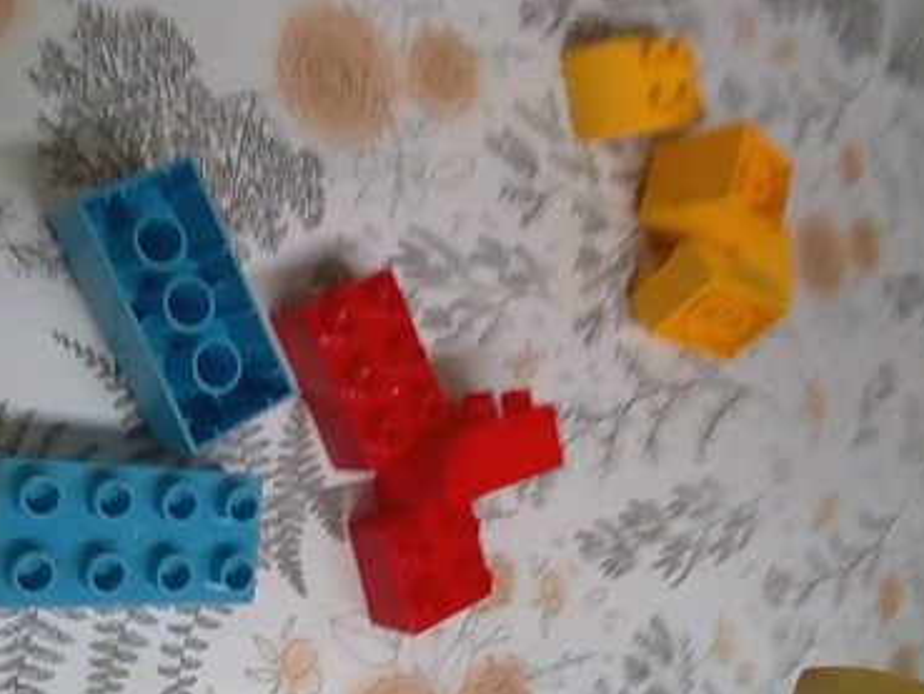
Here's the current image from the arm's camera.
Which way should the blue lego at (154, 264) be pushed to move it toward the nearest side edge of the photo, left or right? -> Left.
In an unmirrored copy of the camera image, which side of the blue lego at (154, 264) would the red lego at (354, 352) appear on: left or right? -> Right.
